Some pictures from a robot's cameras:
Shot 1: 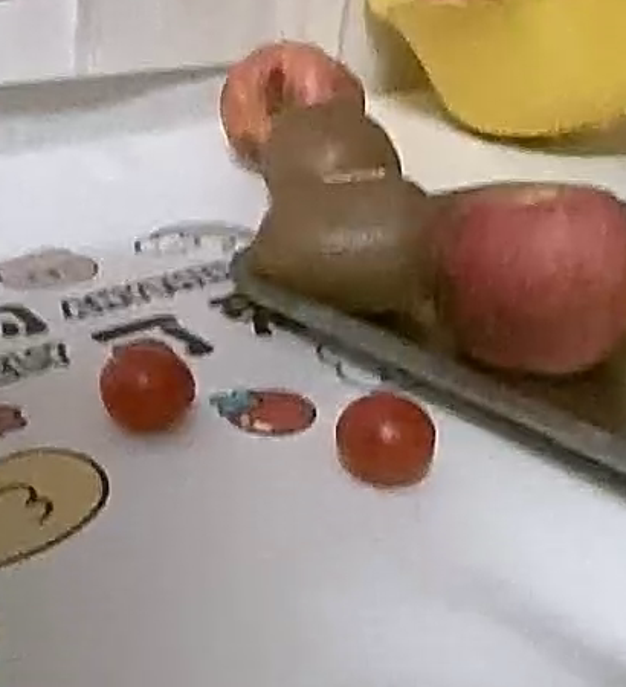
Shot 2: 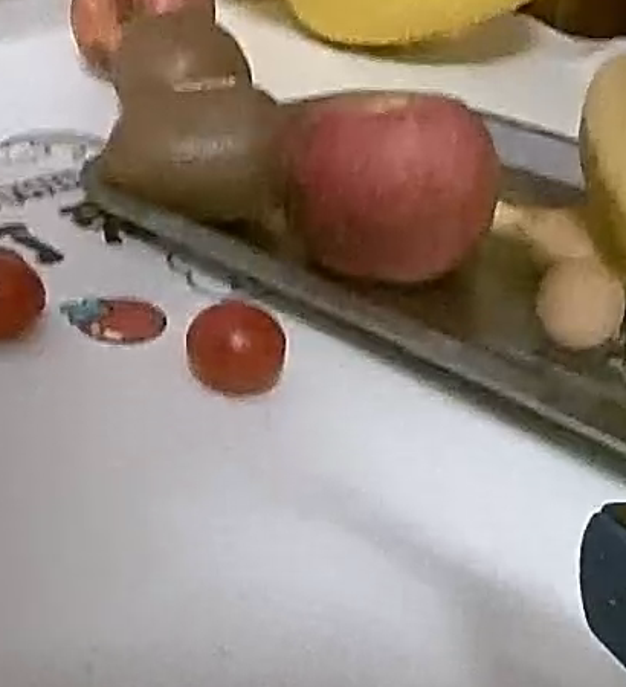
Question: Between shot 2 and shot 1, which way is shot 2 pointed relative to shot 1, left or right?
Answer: right

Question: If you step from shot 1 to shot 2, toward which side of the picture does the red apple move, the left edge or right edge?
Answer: left edge

